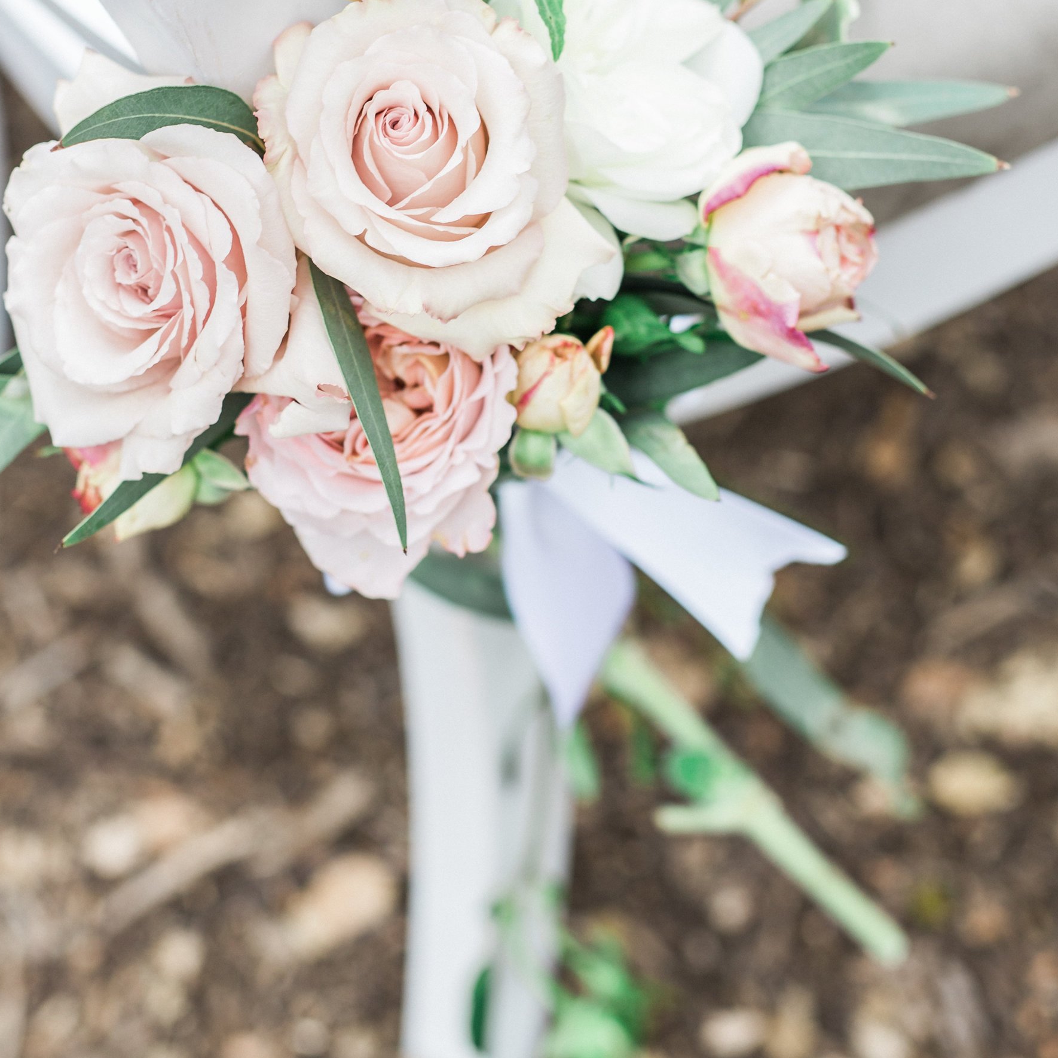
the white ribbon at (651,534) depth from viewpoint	516 mm.
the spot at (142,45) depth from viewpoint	438 mm.
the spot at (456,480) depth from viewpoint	452 mm.
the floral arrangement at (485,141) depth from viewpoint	416 mm.
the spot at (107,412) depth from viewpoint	421 mm.
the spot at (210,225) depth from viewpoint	411 mm.
